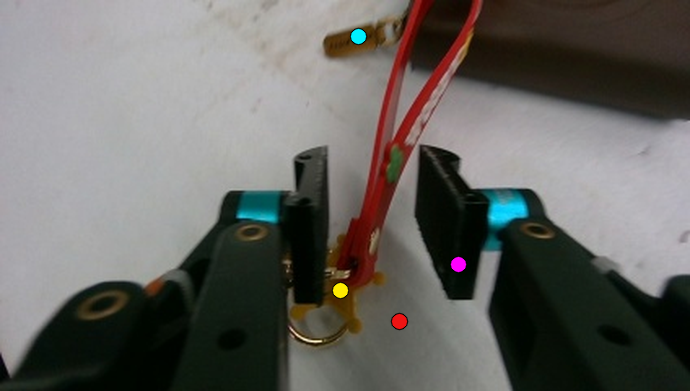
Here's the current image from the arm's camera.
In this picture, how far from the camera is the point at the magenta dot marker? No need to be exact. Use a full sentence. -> The picture puts the point at the magenta dot marker at a depth of 80 mm.
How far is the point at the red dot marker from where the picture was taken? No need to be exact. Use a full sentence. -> From where the picture was taken, the point at the red dot marker is about 107 mm away.
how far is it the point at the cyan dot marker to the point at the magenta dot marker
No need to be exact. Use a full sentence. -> Measured in 3D, the distance from the point at the cyan dot marker to the point at the magenta dot marker is 101 mm.
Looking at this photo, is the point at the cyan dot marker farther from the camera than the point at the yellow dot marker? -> yes
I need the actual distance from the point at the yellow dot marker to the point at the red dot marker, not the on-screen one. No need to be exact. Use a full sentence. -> The point at the yellow dot marker and the point at the red dot marker are 20 mm apart.
